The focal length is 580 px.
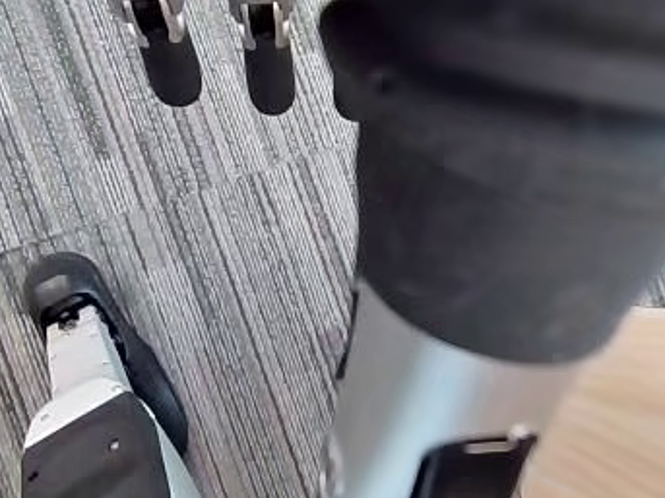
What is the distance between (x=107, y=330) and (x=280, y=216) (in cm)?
17.3

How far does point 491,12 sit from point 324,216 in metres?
0.50

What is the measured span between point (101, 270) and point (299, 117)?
0.709 ft

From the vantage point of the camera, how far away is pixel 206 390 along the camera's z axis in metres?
0.50

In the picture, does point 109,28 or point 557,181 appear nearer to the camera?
point 557,181

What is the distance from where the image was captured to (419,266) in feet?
0.16

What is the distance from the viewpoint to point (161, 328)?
498mm

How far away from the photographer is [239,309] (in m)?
0.51

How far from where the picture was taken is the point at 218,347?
508 mm

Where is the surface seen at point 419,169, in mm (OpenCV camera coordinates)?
(7, -6, 46)

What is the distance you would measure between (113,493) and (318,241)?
30.8 cm

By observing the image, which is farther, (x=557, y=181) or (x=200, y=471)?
(x=200, y=471)

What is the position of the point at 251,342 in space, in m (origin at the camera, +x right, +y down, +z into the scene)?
(-0.069, 0.079, 0.515)

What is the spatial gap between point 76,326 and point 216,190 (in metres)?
0.16

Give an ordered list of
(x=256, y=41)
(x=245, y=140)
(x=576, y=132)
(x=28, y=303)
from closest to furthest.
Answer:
(x=576, y=132) → (x=256, y=41) → (x=28, y=303) → (x=245, y=140)

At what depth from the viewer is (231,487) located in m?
0.51

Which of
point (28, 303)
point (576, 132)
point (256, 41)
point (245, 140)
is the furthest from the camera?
point (245, 140)

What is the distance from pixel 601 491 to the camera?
41.4 centimetres

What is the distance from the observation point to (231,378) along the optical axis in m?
0.51

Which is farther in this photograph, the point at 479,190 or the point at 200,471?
the point at 200,471

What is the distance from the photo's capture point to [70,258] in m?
0.47

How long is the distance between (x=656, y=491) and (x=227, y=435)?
0.32 meters

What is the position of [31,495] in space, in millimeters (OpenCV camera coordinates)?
(-137, 112, 280)
